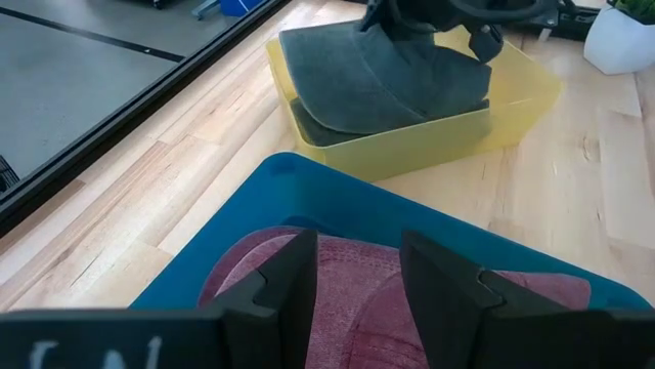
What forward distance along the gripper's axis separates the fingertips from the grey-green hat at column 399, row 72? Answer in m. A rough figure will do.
approximately 0.23 meters
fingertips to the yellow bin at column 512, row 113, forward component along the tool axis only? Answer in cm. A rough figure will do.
approximately 22 centimeters
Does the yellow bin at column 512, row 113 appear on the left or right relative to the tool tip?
right
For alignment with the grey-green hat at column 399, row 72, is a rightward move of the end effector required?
yes
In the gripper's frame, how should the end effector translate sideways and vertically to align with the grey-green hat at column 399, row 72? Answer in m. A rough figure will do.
right 0.05 meters / up 0.05 meters
